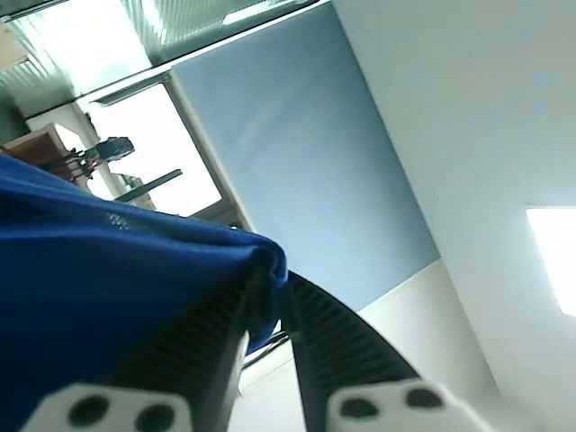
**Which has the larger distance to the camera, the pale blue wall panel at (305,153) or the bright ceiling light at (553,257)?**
The pale blue wall panel.

